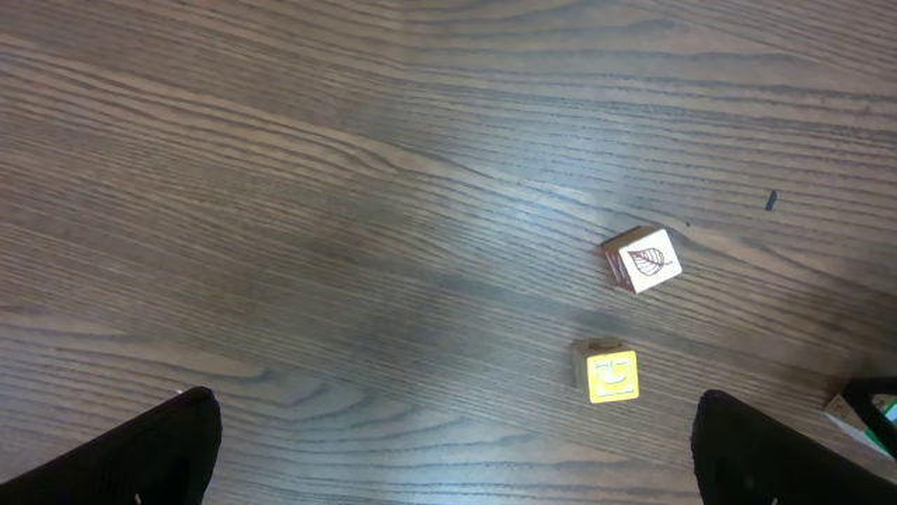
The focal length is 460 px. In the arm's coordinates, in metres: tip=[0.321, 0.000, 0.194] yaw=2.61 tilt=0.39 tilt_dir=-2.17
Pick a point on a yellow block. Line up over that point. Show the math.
Yellow block: at (611, 375)
Where the gripper would land: (440, 285)
Offset right in the image ≈ 0.101 m
Offset up in the image ≈ -0.048 m
Image right, in the arm's axes = (cos(yaw), sin(yaw)) = (cos(2.61), sin(2.61)) = (-0.862, 0.507)
Image up, in the arm's axes = (-sin(yaw), cos(yaw)) = (-0.507, -0.862)
Move = offset right × image right + offset up × image up = 0.101 × (-0.862, 0.507) + (-0.048) × (-0.507, -0.862) = (-0.063, 0.093) m
Goal = tip + move = (0.321, 0.000) + (-0.063, 0.093) = (0.258, 0.093) m
Distance to move = √((-0.063)² + 0.093²) = 0.112 m
Lined up already (within 0.02 m)? 0.112 ≥ 0.02, so no
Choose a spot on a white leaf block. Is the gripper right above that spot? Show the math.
White leaf block: at (644, 260)
Where the gripper would land: (440, 285)
Offset right in the image ≈ 0.119 m
Offset up in the image ≈ 0.020 m
Image right, in the arm's axes = (cos(yaw), sin(yaw)) = (cos(2.61), sin(2.61)) = (-0.862, 0.507)
Image up, in the arm's axes = (-sin(yaw), cos(yaw)) = (-0.507, -0.862)
Move = offset right × image right + offset up × image up = 0.119 × (-0.862, 0.507) + 0.020 × (-0.507, -0.862) = (-0.113, 0.043) m
Goal = tip + move = (0.321, 0.000) + (-0.113, 0.043) = (0.208, 0.043) m
Distance to move = √((-0.113)² + 0.043²) = 0.121 m
Lined up (within 0.02 m)? 0.121 ≥ 0.02, so no
